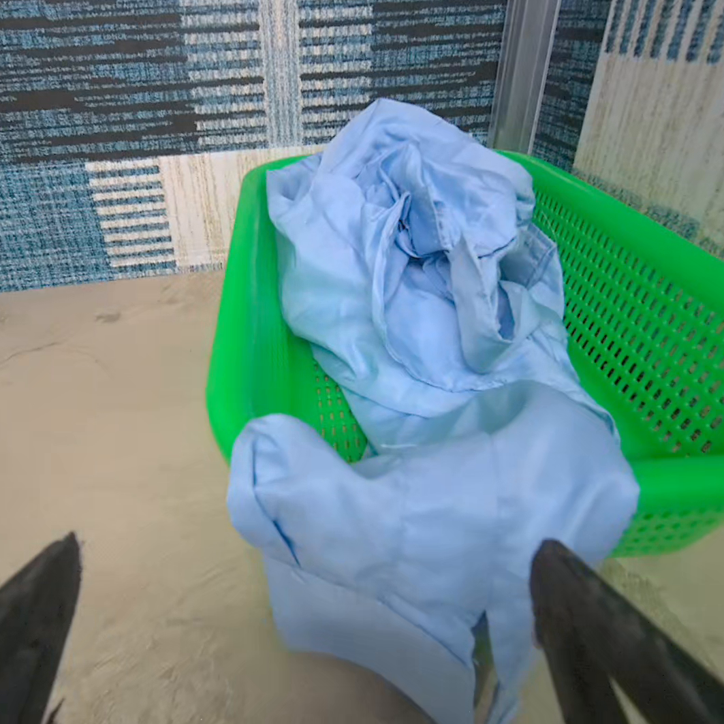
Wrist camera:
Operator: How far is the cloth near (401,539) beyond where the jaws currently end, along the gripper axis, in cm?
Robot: 2 centimeters
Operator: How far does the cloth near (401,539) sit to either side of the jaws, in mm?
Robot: 27 millimeters right
